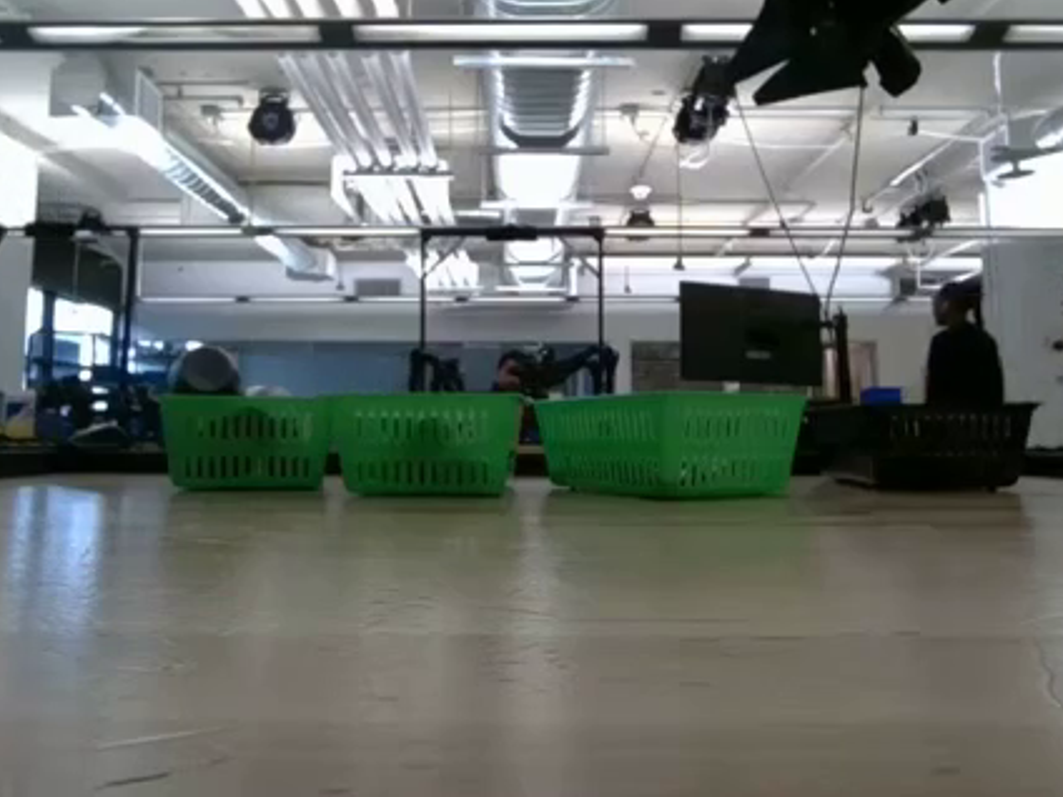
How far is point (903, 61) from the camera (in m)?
0.585
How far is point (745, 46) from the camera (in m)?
0.574
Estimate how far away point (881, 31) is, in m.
0.546
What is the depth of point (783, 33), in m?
0.543
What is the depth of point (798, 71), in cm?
60.8
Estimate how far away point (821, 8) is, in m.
0.510
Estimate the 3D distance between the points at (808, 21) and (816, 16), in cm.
0.5
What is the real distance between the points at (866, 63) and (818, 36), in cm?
4.0
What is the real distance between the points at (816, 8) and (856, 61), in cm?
10.0
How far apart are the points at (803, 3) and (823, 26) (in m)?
0.115
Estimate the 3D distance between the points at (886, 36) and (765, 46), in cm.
8.0
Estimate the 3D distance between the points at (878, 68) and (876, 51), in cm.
2.9
